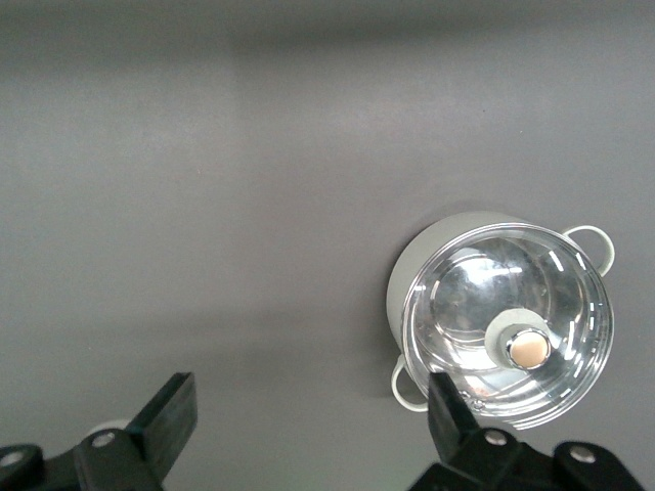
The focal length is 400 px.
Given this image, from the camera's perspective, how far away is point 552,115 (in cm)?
54.2

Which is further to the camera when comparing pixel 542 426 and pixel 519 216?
pixel 542 426

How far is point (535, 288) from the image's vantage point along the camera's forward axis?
0.542 metres

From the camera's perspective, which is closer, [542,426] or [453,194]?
[453,194]

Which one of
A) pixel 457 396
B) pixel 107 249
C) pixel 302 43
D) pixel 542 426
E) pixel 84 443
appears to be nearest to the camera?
pixel 84 443

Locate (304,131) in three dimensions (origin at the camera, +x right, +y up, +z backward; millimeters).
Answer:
(-36, 160, -548)

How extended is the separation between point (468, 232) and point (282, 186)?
25.9 centimetres

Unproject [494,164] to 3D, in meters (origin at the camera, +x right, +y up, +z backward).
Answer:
(0.231, 0.116, -0.553)

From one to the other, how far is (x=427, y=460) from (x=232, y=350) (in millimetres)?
353

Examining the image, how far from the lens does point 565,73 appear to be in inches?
21.02

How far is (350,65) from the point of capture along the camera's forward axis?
53.5cm

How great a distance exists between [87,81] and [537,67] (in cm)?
61.7

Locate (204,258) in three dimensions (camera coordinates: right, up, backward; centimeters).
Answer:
(-18.3, -1.6, -57.6)

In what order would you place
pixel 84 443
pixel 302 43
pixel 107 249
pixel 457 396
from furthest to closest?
1. pixel 107 249
2. pixel 302 43
3. pixel 457 396
4. pixel 84 443

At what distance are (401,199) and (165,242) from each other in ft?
1.135

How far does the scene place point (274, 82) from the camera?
1.768 ft

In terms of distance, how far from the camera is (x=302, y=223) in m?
0.568

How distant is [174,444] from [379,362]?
494 mm

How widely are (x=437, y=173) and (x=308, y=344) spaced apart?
31.2cm

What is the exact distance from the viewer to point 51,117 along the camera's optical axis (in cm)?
54.8

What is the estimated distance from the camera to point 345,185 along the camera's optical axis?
55.9 centimetres

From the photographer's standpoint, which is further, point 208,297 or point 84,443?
point 208,297

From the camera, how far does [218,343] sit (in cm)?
59.6
